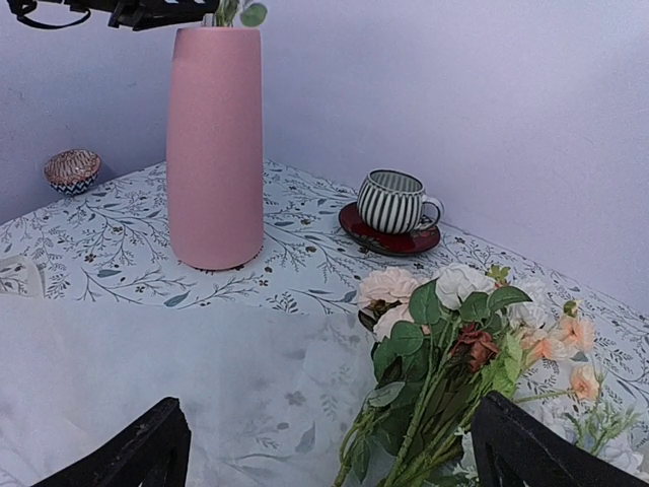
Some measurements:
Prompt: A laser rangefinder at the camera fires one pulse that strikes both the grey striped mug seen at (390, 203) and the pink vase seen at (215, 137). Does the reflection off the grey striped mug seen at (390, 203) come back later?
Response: yes

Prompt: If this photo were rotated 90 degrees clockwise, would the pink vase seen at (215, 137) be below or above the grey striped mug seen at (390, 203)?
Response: above

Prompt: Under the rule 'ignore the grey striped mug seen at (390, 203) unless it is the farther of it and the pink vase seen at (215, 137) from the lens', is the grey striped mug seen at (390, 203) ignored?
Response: no

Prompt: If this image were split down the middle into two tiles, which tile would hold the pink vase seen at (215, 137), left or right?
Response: left

